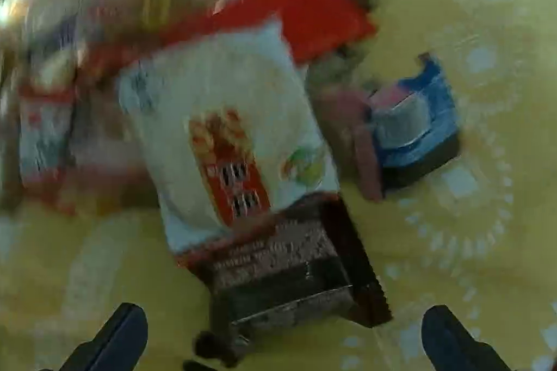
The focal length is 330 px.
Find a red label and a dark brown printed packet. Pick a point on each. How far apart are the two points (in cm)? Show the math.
Red label: at (233, 140), depth ~ 13.6 cm
Dark brown printed packet: at (287, 276), depth ~ 14.3 cm
Difference in the image plane ~ 6.2 cm
Depth difference = 14.3 - 13.6 = 0.7 cm
Straight-line distance = sqrt(difference in the image plane**2 + depth difference**2) = sqrt(6.2**2 + 0.7**2) = 6.2 cm
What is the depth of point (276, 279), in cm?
14.3
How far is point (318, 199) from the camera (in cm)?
15.3
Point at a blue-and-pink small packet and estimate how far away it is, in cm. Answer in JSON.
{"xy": [408, 122], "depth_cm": 14.4}
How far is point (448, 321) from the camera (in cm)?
8.8
